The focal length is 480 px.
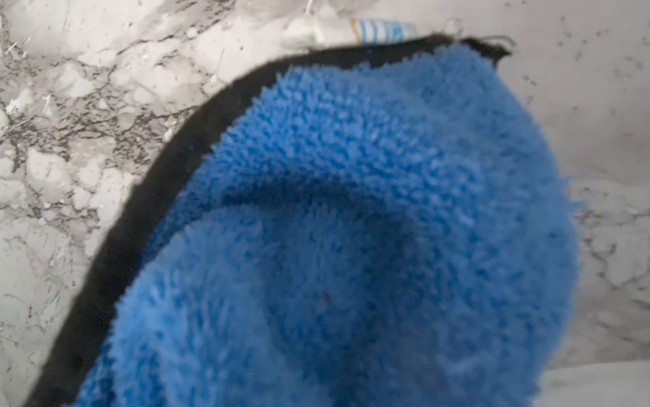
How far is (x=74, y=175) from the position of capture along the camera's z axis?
230mm

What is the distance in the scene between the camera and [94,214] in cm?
22.3

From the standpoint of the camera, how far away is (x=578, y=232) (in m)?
0.15

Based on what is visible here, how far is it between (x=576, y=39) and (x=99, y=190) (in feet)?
0.68

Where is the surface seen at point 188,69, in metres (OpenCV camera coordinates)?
(-0.063, -0.058, 0.210)

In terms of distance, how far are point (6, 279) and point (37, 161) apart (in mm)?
63

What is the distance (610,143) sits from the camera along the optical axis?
0.15 m

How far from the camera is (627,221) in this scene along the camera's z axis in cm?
15.0

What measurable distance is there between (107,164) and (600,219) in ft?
0.66

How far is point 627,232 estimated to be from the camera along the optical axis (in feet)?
0.49

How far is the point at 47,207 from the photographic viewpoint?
0.23 meters

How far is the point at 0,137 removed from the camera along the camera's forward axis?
9.99 inches

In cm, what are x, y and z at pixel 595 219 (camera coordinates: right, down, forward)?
(7.9, 0.4, 15.3)

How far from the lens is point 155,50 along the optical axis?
0.715 ft

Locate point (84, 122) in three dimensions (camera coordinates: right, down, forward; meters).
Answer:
(-0.125, -0.039, 0.231)
